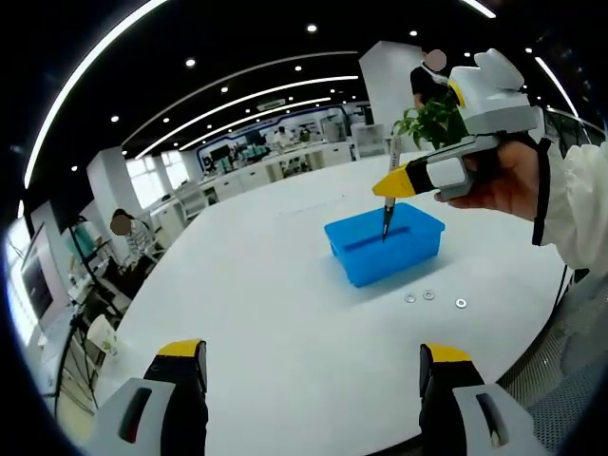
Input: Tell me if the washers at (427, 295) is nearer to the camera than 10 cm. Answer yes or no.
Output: no
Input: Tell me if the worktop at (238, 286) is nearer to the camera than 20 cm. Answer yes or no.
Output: no
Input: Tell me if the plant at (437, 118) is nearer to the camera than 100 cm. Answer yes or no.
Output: yes
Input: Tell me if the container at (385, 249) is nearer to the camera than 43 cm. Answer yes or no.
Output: yes
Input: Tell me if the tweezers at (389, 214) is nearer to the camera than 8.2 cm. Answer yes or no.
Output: no
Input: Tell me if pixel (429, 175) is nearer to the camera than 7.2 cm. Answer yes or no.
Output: no
